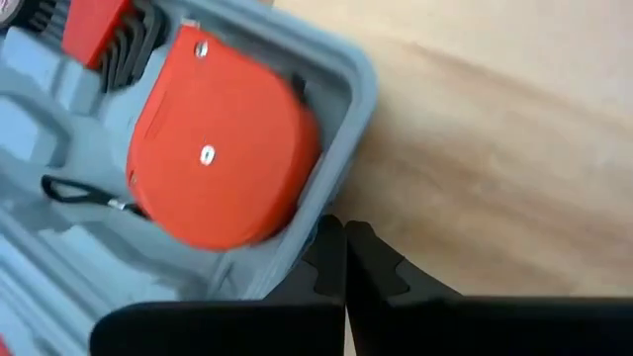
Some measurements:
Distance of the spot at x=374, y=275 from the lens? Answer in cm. 6.8 cm
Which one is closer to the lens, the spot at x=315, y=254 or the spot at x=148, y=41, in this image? The spot at x=315, y=254
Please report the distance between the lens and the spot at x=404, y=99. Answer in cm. 10.5 cm
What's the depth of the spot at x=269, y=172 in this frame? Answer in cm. 9.5 cm
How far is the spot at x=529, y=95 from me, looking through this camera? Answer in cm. 9.4 cm
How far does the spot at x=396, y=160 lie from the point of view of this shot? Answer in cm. 10.5 cm
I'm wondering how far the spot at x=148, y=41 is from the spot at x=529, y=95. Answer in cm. 13.9 cm
